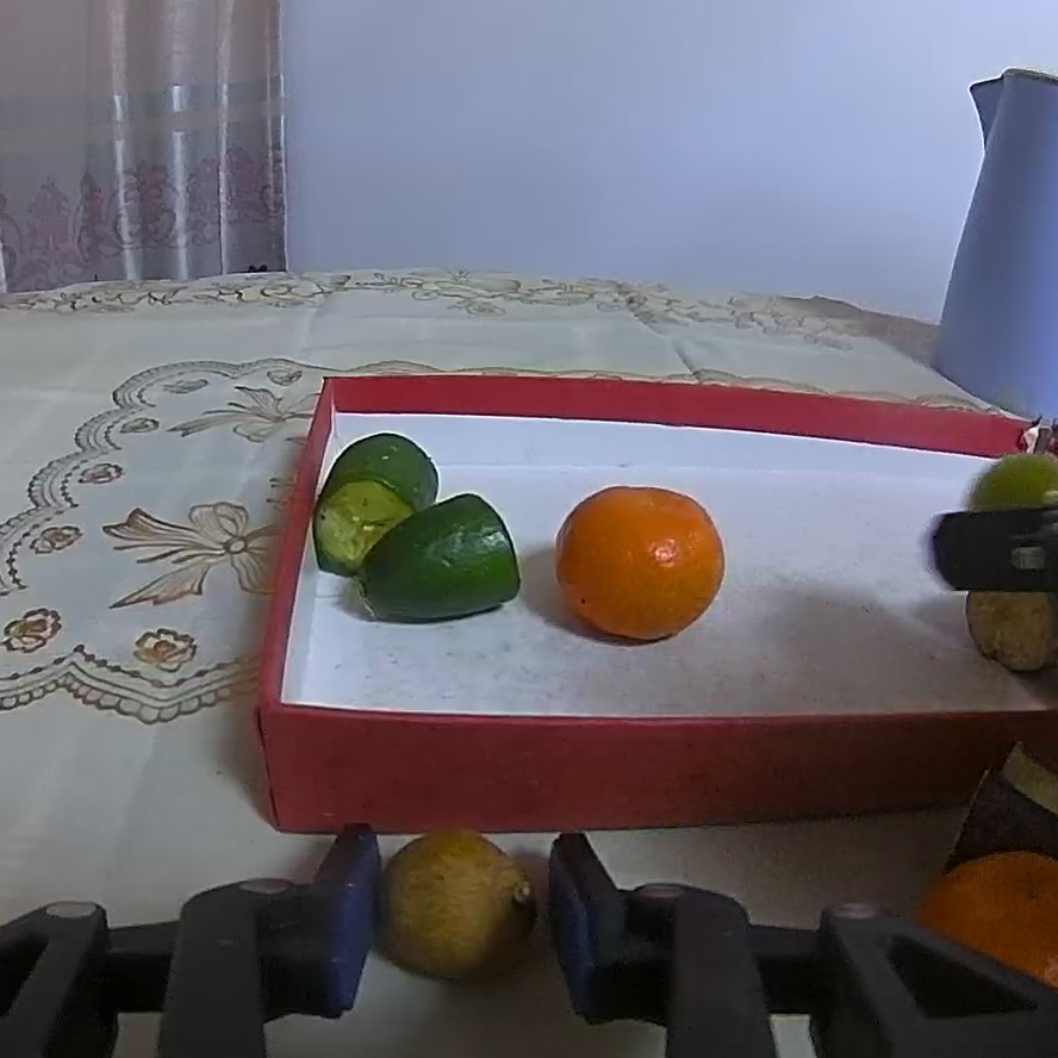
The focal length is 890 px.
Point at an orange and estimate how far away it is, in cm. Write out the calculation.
Position in the image: (639, 561)
Endpoints: (554, 564), (724, 564)
Size in the image = 724 - 554 = 170 px
Actual size: about 4.6 cm
Distance = focal length * actual size / size in the image = 890 * 4.6 / 170 = 24.1 cm
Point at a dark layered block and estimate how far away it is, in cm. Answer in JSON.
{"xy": [1046, 814], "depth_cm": 14.6}
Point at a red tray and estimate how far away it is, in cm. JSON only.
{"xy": [734, 770], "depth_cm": 16.9}
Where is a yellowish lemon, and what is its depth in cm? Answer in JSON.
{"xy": [456, 921], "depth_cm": 13.6}
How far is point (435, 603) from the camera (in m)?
0.229
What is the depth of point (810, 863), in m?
0.173
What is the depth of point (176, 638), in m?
0.231
